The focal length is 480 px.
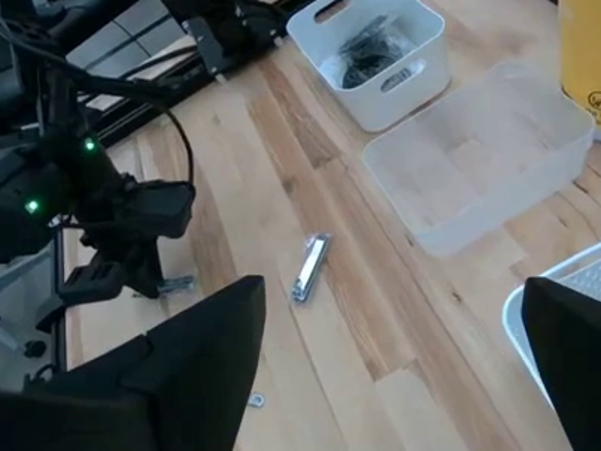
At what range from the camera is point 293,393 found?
0.452 m

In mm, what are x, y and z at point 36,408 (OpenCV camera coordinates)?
(-23, 16, 44)

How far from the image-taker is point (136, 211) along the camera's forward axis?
0.495 metres

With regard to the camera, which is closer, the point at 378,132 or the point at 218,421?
the point at 218,421

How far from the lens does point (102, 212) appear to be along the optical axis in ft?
1.604

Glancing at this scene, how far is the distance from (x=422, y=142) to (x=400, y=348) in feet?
0.773

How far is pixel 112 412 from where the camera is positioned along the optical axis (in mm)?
55

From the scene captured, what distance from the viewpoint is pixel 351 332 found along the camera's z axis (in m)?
0.456

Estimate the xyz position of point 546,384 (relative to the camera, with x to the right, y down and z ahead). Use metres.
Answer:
(0.049, 0.032, 0.092)

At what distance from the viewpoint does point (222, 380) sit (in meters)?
0.084

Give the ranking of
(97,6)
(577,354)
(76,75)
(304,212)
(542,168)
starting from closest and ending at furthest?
(577,354)
(542,168)
(76,75)
(304,212)
(97,6)

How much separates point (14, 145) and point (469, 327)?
417 millimetres

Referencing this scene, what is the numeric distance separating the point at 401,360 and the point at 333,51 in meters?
0.430

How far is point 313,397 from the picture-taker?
0.440 meters

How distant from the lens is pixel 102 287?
1.510 feet

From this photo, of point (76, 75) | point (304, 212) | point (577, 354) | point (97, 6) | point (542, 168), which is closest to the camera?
point (577, 354)

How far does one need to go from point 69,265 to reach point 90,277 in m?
0.247

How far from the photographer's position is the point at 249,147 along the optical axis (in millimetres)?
659

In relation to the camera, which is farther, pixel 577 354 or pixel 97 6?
pixel 97 6

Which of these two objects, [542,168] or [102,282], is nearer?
[542,168]

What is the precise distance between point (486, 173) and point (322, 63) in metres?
0.289

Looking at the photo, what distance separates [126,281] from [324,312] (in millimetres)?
192

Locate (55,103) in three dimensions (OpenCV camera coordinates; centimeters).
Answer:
(-20.5, -10.3, 42.4)
